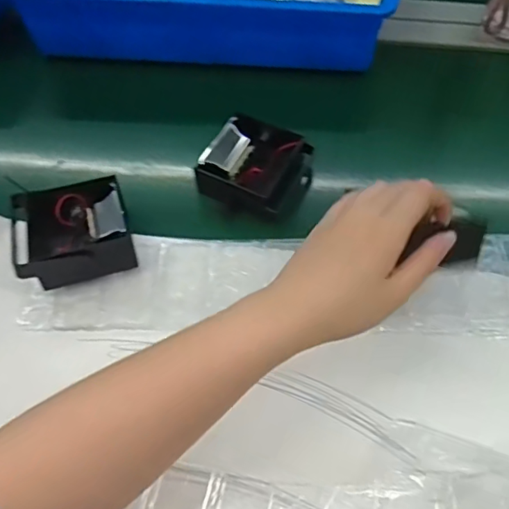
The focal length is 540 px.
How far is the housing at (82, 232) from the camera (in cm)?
46.7
